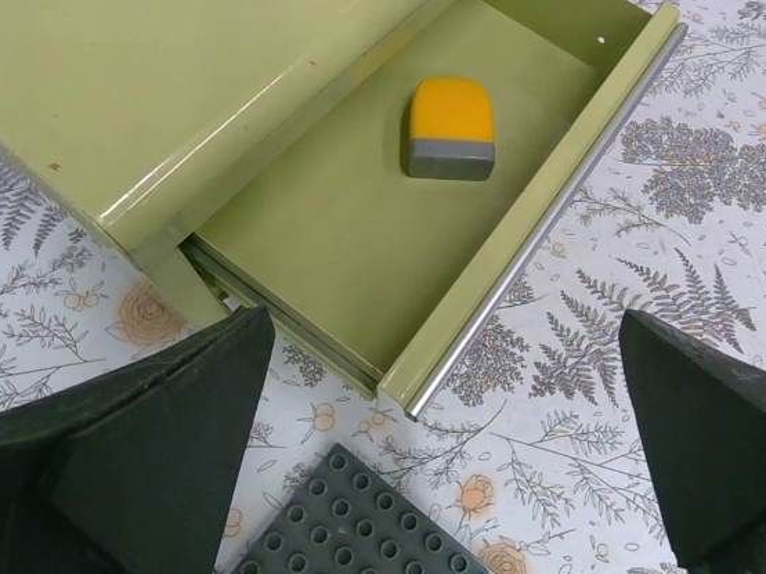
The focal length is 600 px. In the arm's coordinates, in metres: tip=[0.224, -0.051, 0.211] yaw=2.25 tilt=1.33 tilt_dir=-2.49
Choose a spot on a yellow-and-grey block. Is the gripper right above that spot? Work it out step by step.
Yellow-and-grey block: pixel (450, 127)
Going straight down, the gripper lands at: (427, 389)
Error right in the picture ≈ 0.011 m
Error up in the picture ≈ 0.139 m
Picture right, in the arm's axes = (cos(yaw), sin(yaw)) = (cos(2.25), sin(2.25)) = (-0.628, 0.778)
Picture up, in the arm's axes = (-sin(yaw), cos(yaw)) = (-0.778, -0.628)
Move = error right × picture right + error up × picture up = 0.011 × (-0.628, 0.778) + 0.139 × (-0.778, -0.628) = (-0.115, -0.079) m
Goal = tip + move = (0.224, -0.051) + (-0.115, -0.079) = (0.109, -0.130) m
Distance to move = √((-0.115)² + (-0.079)²) = 0.140 m
Lined up (within 0.02 m)? 0.140 ≥ 0.02, so no
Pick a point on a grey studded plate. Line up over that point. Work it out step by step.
Grey studded plate: pixel (356, 524)
Going straight down, the gripper lands at: (427, 389)
Error right in the picture ≈ -0.028 m
Error up in the picture ≈ -0.041 m
Picture right, in the arm's axes = (cos(yaw), sin(yaw)) = (cos(2.25), sin(2.25)) = (-0.628, 0.778)
Picture up, in the arm's axes = (-sin(yaw), cos(yaw)) = (-0.778, -0.628)
Move = error right × picture right + error up × picture up = -0.028 × (-0.628, 0.778) + (-0.041) × (-0.778, -0.628) = (0.049, 0.004) m
Goal = tip + move = (0.224, -0.051) + (0.049, 0.004) = (0.273, -0.047) m
Distance to move = √(0.049² + 0.004²) = 0.049 m
Already lined up (within 0.02 m)? 0.049 ≥ 0.02, so no
